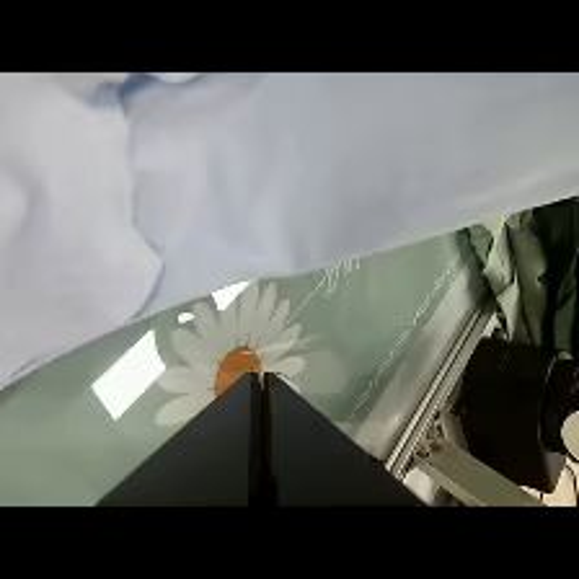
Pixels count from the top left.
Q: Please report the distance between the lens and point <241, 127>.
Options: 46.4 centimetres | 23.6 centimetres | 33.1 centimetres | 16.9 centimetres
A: 33.1 centimetres
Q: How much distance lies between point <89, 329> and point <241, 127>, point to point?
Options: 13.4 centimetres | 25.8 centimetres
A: 13.4 centimetres
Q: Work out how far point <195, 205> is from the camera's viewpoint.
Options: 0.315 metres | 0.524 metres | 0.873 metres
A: 0.315 metres
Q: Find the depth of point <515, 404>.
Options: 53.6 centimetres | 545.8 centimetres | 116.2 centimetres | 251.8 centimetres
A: 53.6 centimetres
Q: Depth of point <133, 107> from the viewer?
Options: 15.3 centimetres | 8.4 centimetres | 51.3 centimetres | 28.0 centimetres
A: 28.0 centimetres
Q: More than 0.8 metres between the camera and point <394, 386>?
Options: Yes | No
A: No
